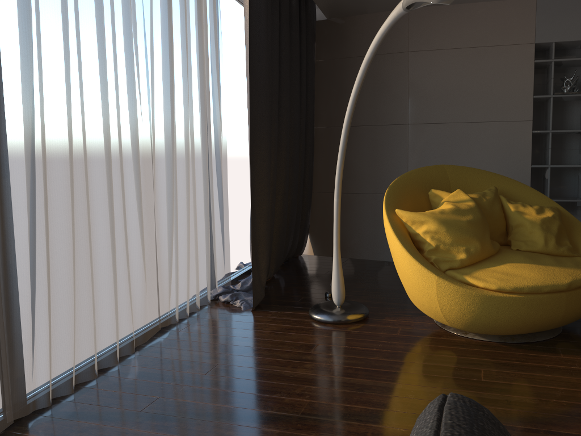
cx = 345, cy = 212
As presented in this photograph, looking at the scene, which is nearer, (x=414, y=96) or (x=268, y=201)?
(x=268, y=201)

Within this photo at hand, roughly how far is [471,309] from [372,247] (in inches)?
104

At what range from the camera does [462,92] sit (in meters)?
4.77

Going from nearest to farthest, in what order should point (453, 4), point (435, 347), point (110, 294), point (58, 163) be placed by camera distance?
1. point (58, 163)
2. point (110, 294)
3. point (435, 347)
4. point (453, 4)

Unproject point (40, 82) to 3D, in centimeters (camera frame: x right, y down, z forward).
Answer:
(-124, -53, 203)

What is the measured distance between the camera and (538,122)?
195 inches

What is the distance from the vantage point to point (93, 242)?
7.97 feet

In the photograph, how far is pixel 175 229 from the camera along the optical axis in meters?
3.14

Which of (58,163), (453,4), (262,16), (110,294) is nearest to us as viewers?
(58,163)

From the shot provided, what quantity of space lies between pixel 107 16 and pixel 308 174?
2.80 meters

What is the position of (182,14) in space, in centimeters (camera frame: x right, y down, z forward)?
(-103, -126, 317)

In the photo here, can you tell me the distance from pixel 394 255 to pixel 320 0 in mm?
2819

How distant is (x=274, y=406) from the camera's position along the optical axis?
6.93 feet

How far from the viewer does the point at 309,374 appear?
7.96 ft

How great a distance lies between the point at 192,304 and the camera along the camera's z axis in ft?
11.2

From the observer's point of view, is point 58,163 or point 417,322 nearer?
point 58,163

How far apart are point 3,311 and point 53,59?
3.45 feet

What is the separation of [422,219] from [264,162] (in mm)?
1343

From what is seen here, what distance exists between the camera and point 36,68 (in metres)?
2.02

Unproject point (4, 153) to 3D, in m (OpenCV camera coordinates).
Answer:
(-1.30, -0.23, 1.91)

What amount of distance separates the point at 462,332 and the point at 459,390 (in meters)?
0.76

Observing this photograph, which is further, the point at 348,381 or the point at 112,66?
the point at 112,66

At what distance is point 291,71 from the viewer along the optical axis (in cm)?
447
